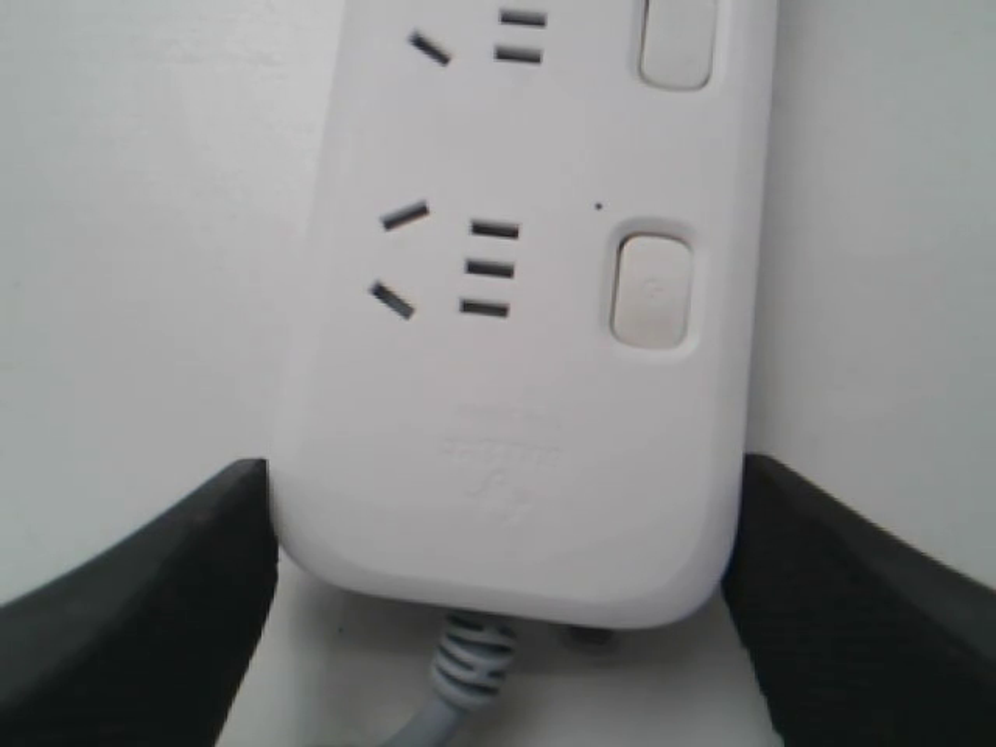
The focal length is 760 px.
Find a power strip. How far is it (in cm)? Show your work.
Position in the image: (509, 439)
Edges: (308, 283), (751, 318)
Apparent size = √((751 - 308)² + (318 - 283)²) = 444 px
Physical size ≈ 6.4 cm
Depth = focal length · physical size / apparent size = 760 · 6.4 / 444 = 11.0 cm
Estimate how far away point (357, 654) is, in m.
0.136
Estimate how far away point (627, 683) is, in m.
0.135
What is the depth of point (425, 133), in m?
0.114
